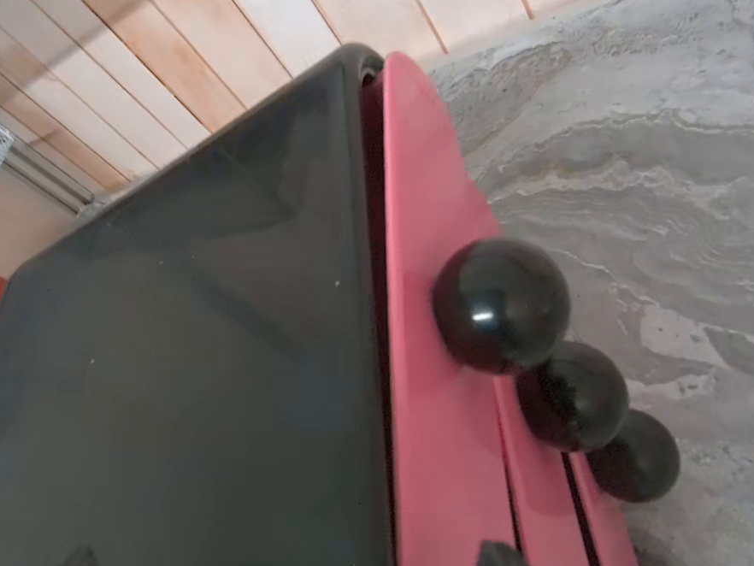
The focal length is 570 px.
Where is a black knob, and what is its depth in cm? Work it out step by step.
Position in the image: (501, 304)
Opposite edges: (437, 323), (566, 286)
Span in pixels = sqrt((566 - 437)^2 + (323 - 286)^2) = 134 px
True span ≈ 3.1 cm
Depth = focal length * true span / span in pixels = 570 * 3.1 / 134 = 13.2 cm
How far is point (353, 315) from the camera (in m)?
0.128
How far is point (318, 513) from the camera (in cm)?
11.1
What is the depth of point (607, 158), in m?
0.317
